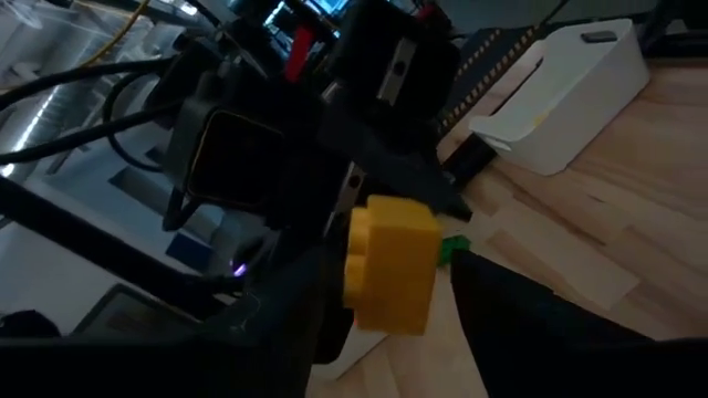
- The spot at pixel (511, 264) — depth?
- 0.432 meters
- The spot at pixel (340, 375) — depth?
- 0.535 meters
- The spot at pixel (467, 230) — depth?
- 0.530 meters
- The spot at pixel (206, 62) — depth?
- 0.215 meters
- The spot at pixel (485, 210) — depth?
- 0.527 meters
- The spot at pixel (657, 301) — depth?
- 0.298 meters
